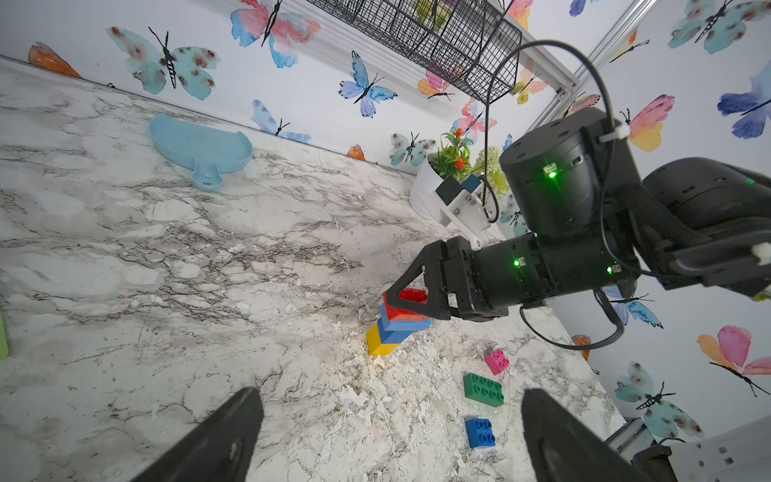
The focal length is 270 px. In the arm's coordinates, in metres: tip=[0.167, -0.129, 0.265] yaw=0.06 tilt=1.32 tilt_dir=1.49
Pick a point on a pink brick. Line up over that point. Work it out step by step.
Pink brick: at (496, 360)
Spot straight below the gripper: below the picture
Gap right in the picture ≈ 0.342 m
Gap up in the picture ≈ 0.182 m
Picture right, in the arm's axes = (cos(yaw), sin(yaw)) = (cos(0.06), sin(0.06)) = (0.998, 0.060)
Picture up, in the arm's axes = (-sin(yaw), cos(yaw)) = (-0.060, 0.998)
Move = gap right × picture right + gap up × picture up = 0.342 × (0.998, 0.060) + 0.182 × (-0.060, 0.998) = (0.330, 0.202) m
Goal = tip + move = (0.167, -0.129) + (0.330, 0.202) = (0.497, 0.073) m
Distance to move = √(0.330² + 0.202²) = 0.387 m
Lined up to begin with (within 0.02 m)? 0.387 ≥ 0.02, so no
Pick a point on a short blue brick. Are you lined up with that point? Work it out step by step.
Short blue brick: at (389, 337)
Spot straight below the gripper: below the picture
Gap right in the picture ≈ 0.100 m
Gap up in the picture ≈ 0.137 m
Picture right, in the arm's axes = (cos(yaw), sin(yaw)) = (cos(0.06), sin(0.06)) = (0.998, 0.060)
Picture up, in the arm's axes = (-sin(yaw), cos(yaw)) = (-0.060, 0.998)
Move = gap right × picture right + gap up × picture up = 0.100 × (0.998, 0.060) + 0.137 × (-0.060, 0.998) = (0.092, 0.143) m
Goal = tip + move = (0.167, -0.129) + (0.092, 0.143) = (0.259, 0.014) m
Distance to move = √(0.092² + 0.143²) = 0.170 m
Lined up (within 0.02 m)? 0.170 ≥ 0.02, so no
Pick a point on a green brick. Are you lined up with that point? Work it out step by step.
Green brick: at (483, 390)
Spot straight below the gripper: below the picture
Gap right in the picture ≈ 0.295 m
Gap up in the picture ≈ 0.128 m
Picture right, in the arm's axes = (cos(yaw), sin(yaw)) = (cos(0.06), sin(0.06)) = (0.998, 0.060)
Picture up, in the arm's axes = (-sin(yaw), cos(yaw)) = (-0.060, 0.998)
Move = gap right × picture right + gap up × picture up = 0.295 × (0.998, 0.060) + 0.128 × (-0.060, 0.998) = (0.287, 0.145) m
Goal = tip + move = (0.167, -0.129) + (0.287, 0.145) = (0.454, 0.016) m
Distance to move = √(0.287² + 0.145²) = 0.322 m
Lined up (within 0.02 m)? 0.322 ≥ 0.02, so no
